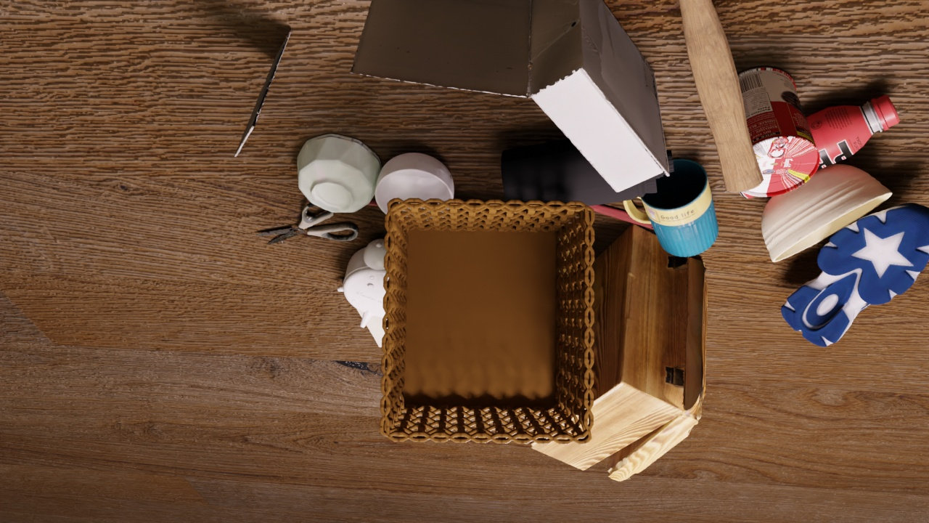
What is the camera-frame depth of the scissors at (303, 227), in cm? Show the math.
Edge pixels: (257, 231), (358, 228)
Physical span across the line of sight ≈ 15.2 cm
Span in the image = √((358 − 257)² + (231 − 228)²) = 101 px
Focal length ≈ 670 px
Distance = focal length × physical span ÷ span in the image = 670 × 15.2 ÷ 101 = 100.8 cm
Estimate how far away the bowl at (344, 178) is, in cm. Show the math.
Edge pixels: (297, 168), (381, 168)
Physical span across the line of sight ≈ 11.2 cm
Span in the image = 381 − 297 = 84 px
Distance = focal length × physical span ÷ span in the image = 670 × 11.2 ÷ 84 = 89.3 cm
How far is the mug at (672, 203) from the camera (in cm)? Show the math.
Edge pixels: (656, 180), (711, 246)
Physical span across the line of sight ≈ 11.2 cm
Span in the image = √((711 − 656)² + (246 − 180)²) = 86 px
Distance = focal length × physical span ÷ span in the image = 670 × 11.2 ÷ 86 = 87.3 cm
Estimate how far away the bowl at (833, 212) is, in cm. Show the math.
Edge pixels: (766, 246), (880, 182)
Physical span across the line of sight ≈ 16.2 cm
Span in the image = √((880 − 766)² + (246 − 182)²) = 131 px
Distance = focal length × physical span ÷ span in the image = 670 × 16.2 ÷ 131 = 82.9 cm
